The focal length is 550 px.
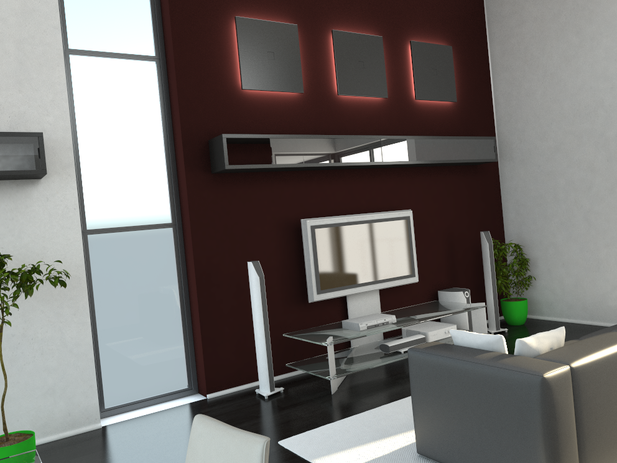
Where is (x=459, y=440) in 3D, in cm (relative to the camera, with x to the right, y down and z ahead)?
(81, 112, 296)

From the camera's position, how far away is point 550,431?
254 centimetres

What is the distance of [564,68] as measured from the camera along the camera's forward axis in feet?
20.6

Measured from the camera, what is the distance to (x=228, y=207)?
5.06 meters

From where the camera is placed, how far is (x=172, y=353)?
16.2 feet

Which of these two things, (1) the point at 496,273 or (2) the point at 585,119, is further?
(1) the point at 496,273

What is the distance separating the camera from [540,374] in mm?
2552

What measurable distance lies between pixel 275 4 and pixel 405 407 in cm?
391

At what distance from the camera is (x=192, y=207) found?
4866mm

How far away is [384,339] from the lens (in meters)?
5.89

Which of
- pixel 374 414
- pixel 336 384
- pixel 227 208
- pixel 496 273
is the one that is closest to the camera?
pixel 374 414

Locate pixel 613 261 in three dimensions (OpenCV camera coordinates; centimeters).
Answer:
(333, 33, 601)

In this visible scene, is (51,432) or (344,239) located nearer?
(51,432)

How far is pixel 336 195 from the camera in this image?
225 inches

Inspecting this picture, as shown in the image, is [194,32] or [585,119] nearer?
[194,32]

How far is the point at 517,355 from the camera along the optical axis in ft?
9.53

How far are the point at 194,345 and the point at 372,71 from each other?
340 centimetres

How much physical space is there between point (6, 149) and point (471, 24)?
5.59 m

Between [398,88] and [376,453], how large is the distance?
4.18 m

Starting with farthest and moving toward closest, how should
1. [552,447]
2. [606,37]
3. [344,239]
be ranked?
1. [606,37]
2. [344,239]
3. [552,447]

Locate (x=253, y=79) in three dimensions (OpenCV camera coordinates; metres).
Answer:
(-0.52, -1.43, 5.18)

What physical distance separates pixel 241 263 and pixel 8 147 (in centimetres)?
212

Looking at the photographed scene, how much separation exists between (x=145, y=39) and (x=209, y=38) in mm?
557
